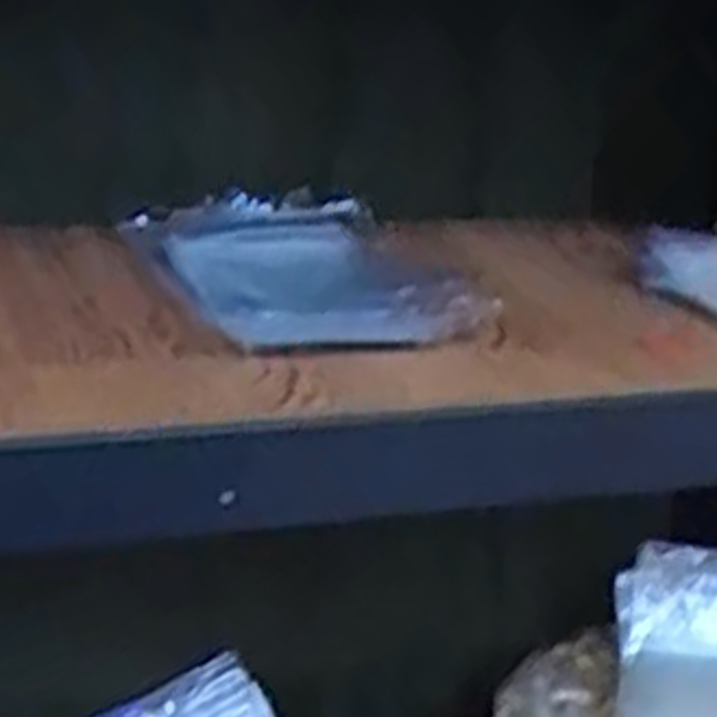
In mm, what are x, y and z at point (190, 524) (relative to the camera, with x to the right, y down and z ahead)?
(-70, 70, 578)

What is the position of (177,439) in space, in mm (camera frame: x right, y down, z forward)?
(-73, 33, 561)

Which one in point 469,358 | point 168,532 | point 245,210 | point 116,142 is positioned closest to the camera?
point 168,532

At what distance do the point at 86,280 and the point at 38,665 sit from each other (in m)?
0.312

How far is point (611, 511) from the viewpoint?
38.92 inches

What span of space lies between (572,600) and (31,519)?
0.557 meters

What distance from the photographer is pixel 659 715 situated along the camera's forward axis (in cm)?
80.4

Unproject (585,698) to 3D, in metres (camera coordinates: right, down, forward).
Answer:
(0.153, 0.229, 0.897)

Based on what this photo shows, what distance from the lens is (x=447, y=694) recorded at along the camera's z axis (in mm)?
1026

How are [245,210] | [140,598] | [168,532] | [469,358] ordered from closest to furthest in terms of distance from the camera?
[168,532] → [469,358] → [245,210] → [140,598]

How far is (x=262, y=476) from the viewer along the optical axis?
0.580m

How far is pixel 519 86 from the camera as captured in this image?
3.473 feet

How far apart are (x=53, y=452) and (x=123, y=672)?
0.443 meters

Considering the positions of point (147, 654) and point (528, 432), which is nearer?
point (528, 432)

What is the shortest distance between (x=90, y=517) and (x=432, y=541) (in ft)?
1.473

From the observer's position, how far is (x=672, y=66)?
1064 millimetres

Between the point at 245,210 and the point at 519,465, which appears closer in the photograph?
the point at 519,465

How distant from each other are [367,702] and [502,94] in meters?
0.474

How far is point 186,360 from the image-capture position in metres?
0.641

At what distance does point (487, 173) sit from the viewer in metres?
1.106

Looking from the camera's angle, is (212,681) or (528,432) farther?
(212,681)

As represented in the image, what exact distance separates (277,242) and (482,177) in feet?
1.215

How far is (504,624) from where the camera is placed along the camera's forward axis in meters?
1.012
